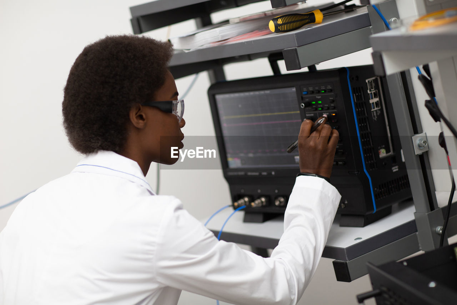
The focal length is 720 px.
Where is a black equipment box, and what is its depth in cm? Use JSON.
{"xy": [279, 124], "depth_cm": 160.9}
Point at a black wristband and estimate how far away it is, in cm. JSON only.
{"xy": [313, 175], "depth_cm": 141.2}
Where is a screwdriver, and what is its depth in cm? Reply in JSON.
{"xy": [301, 19], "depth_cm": 142.8}
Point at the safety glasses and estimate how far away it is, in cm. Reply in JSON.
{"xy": [168, 107], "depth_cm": 135.1}
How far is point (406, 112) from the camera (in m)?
1.418
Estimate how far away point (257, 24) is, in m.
1.584
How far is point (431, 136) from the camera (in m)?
1.430
